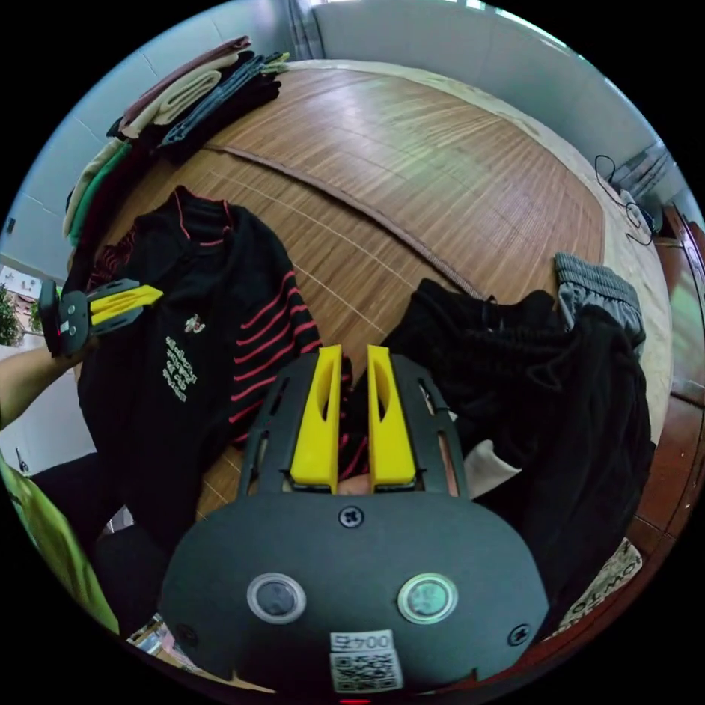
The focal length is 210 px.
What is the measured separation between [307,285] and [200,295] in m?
0.128

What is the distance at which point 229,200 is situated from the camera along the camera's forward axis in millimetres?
214

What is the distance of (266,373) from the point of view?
191mm

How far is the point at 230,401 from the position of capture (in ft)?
0.617

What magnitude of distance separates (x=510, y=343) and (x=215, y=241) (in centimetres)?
31.6

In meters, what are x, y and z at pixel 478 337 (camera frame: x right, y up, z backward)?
(0.079, 0.009, -0.117)

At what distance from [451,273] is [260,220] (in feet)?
0.716

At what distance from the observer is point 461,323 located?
160mm

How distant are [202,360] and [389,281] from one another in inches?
8.22

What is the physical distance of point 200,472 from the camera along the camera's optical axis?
7.27 inches

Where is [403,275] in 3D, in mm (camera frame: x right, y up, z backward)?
(49, 75, -191)

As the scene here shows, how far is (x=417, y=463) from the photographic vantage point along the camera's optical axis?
6.1cm

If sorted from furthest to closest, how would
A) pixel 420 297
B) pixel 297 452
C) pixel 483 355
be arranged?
pixel 420 297 → pixel 483 355 → pixel 297 452

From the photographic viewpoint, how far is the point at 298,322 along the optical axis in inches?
7.31

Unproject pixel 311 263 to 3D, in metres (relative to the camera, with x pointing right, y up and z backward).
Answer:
(-0.041, 0.089, -0.196)

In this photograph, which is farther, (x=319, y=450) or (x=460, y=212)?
(x=460, y=212)

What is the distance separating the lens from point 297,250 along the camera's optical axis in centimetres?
19.8

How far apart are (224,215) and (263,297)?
145 millimetres

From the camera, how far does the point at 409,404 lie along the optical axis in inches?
3.18

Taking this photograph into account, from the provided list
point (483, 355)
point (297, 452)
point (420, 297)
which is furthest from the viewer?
point (420, 297)

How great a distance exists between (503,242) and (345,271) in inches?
7.44

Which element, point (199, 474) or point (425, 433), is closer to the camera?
point (425, 433)
